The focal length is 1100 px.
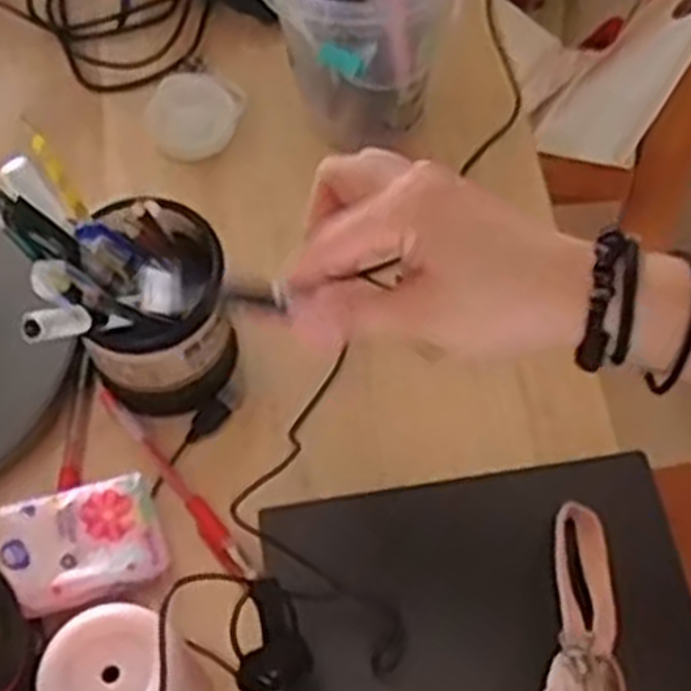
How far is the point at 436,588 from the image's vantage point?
0.609m

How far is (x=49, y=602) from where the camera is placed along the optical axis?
1.825 ft

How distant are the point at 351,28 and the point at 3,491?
32.4 cm

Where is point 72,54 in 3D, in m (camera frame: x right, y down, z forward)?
(-0.193, -0.207, 0.781)

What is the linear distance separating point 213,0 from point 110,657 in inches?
19.78

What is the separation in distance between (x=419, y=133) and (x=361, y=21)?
14.6cm

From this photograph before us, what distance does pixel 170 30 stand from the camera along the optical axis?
791 millimetres

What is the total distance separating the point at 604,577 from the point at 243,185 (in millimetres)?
361

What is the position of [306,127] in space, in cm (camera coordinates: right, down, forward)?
(-2.7, -14.8, 74.6)

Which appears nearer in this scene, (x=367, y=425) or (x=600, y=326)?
(x=600, y=326)

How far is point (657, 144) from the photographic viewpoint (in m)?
1.154

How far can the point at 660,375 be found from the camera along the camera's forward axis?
0.419 m

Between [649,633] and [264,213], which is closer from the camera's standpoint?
[649,633]

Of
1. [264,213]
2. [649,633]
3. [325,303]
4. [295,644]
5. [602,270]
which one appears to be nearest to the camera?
[602,270]

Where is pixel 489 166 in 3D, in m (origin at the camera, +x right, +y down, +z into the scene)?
(0.098, -0.121, 0.745)

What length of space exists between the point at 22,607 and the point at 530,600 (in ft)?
0.884

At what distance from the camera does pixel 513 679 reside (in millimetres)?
602

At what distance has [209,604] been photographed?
585 millimetres

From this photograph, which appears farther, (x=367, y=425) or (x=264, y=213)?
(x=264, y=213)

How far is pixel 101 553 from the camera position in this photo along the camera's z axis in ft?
1.876

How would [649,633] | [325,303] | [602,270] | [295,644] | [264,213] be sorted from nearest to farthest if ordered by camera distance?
[602,270], [325,303], [295,644], [649,633], [264,213]

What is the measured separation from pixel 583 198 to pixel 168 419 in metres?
0.719

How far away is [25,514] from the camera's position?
1.890ft
